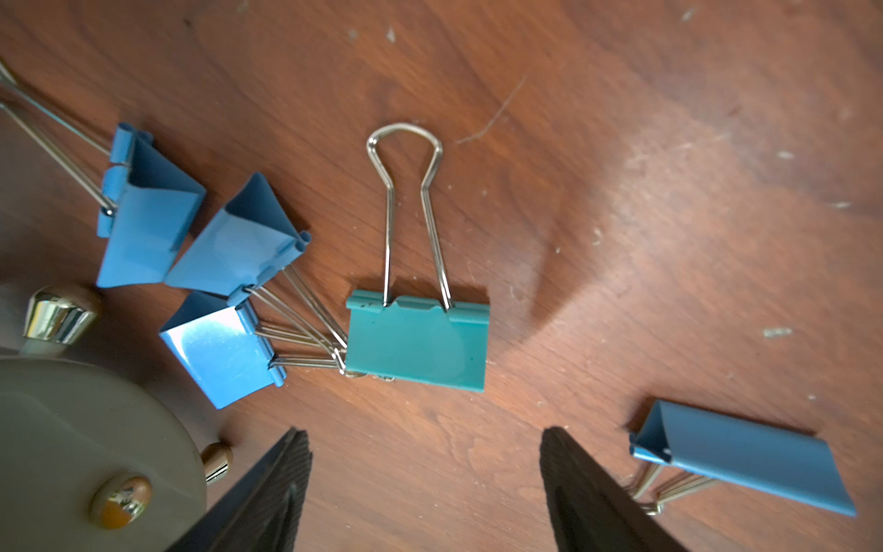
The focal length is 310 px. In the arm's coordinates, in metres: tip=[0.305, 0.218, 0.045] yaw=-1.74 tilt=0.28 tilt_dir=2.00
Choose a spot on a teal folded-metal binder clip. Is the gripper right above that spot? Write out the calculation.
Teal folded-metal binder clip: pixel (415, 338)
Spot straight below the gripper: (452, 348)
Offset right in the picture ≈ -0.011 m
Offset up in the picture ≈ 0.016 m
Picture right, in the arm's axes = (cos(yaw), sin(yaw)) = (cos(-1.74), sin(-1.74)) = (-0.168, -0.986)
Picture up, in the arm's axes = (-sin(yaw), cos(yaw)) = (0.986, -0.168)
Move = offset right · picture right + offset up · picture up = -0.011 · (-0.168, -0.986) + 0.016 · (0.986, -0.168) = (0.018, 0.008) m
Goal = tip + move = (0.305, 0.218) + (0.018, 0.008) = (0.323, 0.226) m
Length of the move = √(0.018² + 0.008²) = 0.01970 m
Lined up (within 0.02 m)? 0.01970 < 0.02, so yes
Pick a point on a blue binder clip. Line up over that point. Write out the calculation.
Blue binder clip: pixel (157, 196)
Spot straight below the gripper: (452, 348)
Offset right in the picture ≈ -0.091 m
Offset up in the picture ≈ 0.058 m
Picture right, in the arm's axes = (cos(yaw), sin(yaw)) = (cos(-1.74), sin(-1.74)) = (-0.168, -0.986)
Picture up, in the arm's axes = (-sin(yaw), cos(yaw)) = (0.986, -0.168)
Move = offset right · picture right + offset up · picture up = -0.091 · (-0.168, -0.986) + 0.058 · (0.986, -0.168) = (0.072, 0.080) m
Goal = tip + move = (0.305, 0.218) + (0.072, 0.080) = (0.377, 0.298) m
Length of the move = √(0.072² + 0.080²) = 0.108 m
Already lined up (within 0.02 m)? 0.108 ≥ 0.02, so no
